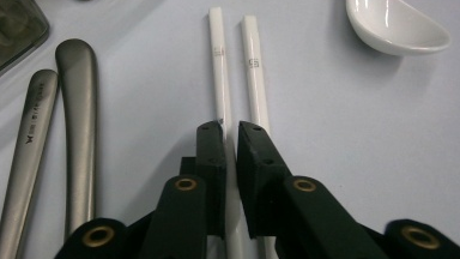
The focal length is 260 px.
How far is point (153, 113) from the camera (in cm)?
12.0
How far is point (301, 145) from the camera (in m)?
0.118
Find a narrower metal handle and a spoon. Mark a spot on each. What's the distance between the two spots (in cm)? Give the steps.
Narrower metal handle: pixel (37, 112), depth: about 11.4 cm
Spoon: pixel (392, 26), depth: about 14.7 cm
Offset across the image: about 18.7 cm
Depth offset = 14.7 - 11.4 = 3.3 cm
Total distance = sqrt(offset across the image^2 + depth offset^2) = sqrt(18.7^2 + 3.3^2) = 19.0 cm
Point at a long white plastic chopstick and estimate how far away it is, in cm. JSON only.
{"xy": [232, 202], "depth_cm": 9.0}
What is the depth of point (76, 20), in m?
0.140
